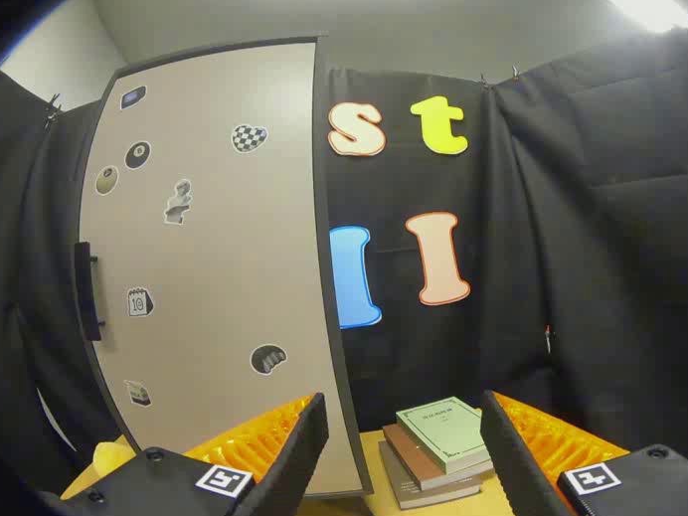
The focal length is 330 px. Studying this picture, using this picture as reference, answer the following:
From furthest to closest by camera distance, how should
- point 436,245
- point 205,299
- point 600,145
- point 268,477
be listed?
point 436,245
point 600,145
point 205,299
point 268,477

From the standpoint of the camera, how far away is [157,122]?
363 millimetres

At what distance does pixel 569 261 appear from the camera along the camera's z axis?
0.68 meters

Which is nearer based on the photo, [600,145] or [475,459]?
[475,459]

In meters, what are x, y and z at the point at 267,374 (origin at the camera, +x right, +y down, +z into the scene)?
(-0.094, 0.152, 0.345)

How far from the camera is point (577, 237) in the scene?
26.18 inches

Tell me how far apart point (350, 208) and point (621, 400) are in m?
0.98

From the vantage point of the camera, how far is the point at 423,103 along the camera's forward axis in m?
0.94

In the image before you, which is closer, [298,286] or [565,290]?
[298,286]

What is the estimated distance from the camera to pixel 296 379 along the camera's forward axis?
345mm

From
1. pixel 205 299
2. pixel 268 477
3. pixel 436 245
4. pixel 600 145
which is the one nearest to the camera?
pixel 268 477

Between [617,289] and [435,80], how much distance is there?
98.0 cm

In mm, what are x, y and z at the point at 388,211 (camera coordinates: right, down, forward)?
(129, -158, 932)

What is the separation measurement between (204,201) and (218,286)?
0.385 feet

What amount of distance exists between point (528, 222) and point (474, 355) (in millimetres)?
509

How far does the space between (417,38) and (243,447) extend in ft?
4.97

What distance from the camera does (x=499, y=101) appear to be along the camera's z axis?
88.7 cm

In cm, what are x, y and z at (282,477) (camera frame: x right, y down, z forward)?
(-2.4, 7.9, 7.9)

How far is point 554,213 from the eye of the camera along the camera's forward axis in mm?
723

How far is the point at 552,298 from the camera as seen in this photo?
2.341 feet

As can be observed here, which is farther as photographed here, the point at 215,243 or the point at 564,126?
the point at 564,126

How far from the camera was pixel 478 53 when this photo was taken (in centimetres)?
99.6

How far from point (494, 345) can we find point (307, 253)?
75.7 cm
